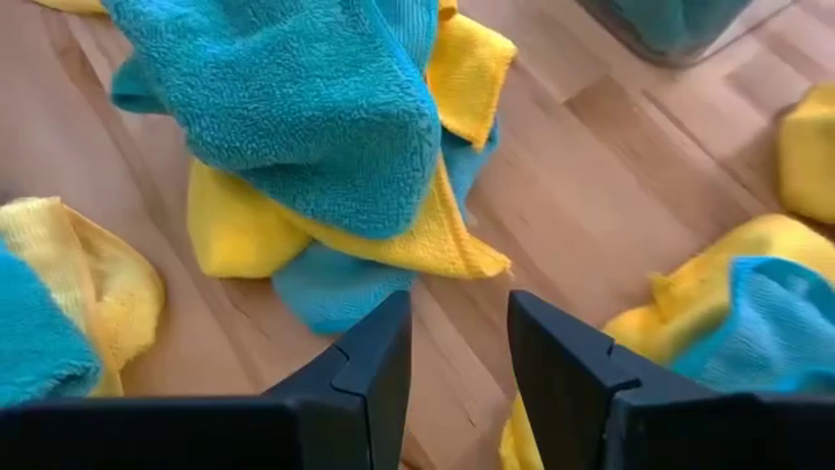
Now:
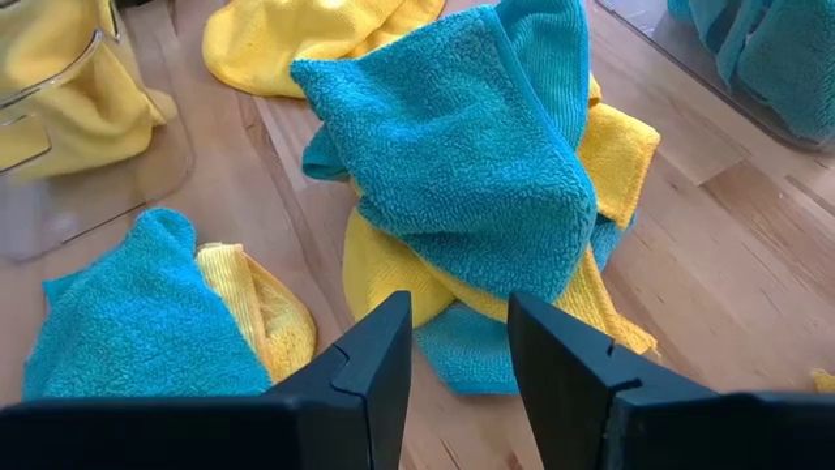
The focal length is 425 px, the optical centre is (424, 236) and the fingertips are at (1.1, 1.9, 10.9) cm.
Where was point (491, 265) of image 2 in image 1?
[336, 198]
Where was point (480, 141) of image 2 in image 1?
[308, 57]
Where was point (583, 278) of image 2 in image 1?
[439, 204]
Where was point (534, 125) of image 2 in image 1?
[372, 38]
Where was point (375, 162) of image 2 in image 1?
[186, 86]
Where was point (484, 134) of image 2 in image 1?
[313, 48]
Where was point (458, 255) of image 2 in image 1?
[302, 189]
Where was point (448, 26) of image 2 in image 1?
out of view
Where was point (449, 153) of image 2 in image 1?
[271, 71]
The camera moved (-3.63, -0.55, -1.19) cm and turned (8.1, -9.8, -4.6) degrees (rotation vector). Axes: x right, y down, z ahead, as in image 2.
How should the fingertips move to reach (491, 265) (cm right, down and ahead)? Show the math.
Match in image 1: (336, 198)
Lens distortion: small
Without the rotation = (336, 198) rotated by (-8.1, 9.8, 4.6) degrees = (411, 255)
Parallax in x = 411 − 491 = -80 px
Pixels from centre = 411 − 424 = -13 px
Depth = (focal length × move right − pixels from centre × move ahead) ÷ parallax = (425 × (-3.63) − (-13) × (-1.19)) ÷ (-80) = (-1542.75 − 15.47) ÷ (-80) = -1558.22 ÷ (-80) = 19.5 cm
Right of the camera = (x − centre x) × depth ÷ focal length = (491 − 424) × 19.5 ÷ 425 = 3.1 cm
Down from the camera = (y − centre y) × depth ÷ focal length = (265 − 236) × 19.5 ÷ 425 = 1.3 cm
From the fingertips = (right, down, depth) − fingertips = (3.1, 1.3, 19.5) − (1.1, 1.9, 10.9) = (2.0, -0.6, 8.6) cm
If I closed now, would that point be between the fingertips? no
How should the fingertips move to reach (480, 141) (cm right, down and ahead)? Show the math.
Match in image 1: (308, 57)
Lens distortion: small
Without the rotation = (308, 57) rotated by (-8.1, 9.8, 4.6) degrees = (398, 123)
Parallax in x = 398 − 480 = -82 px
Pixels from centre = 398 − 424 = -26 px
Depth = (focal length × move right − pixels from centre × move ahead) ÷ parallax = (425 × (-3.63) − (-26) × (-1.19)) ÷ (-82) = (-1542.75 − 30.94) ÷ (-82) = -1573.69 ÷ (-82) = 19.2 cm
Right of the camera = (x − centre x) × depth ÷ focal length = (480 − 424) × 19.2 ÷ 425 = 2.5 cm
Down from the camera = (y − centre y) × depth ÷ focal length = (141 − 236) × 19.2 ÷ 425 = -4.3 cm
From the fingertips = (right, down, depth) − fingertips = (2.5, -4.3, 19.2) − (1.1, 1.9, 10.9) = (1.4, -6.2, 8.3) cm
If I closed now, would that point be between the fingertips? no
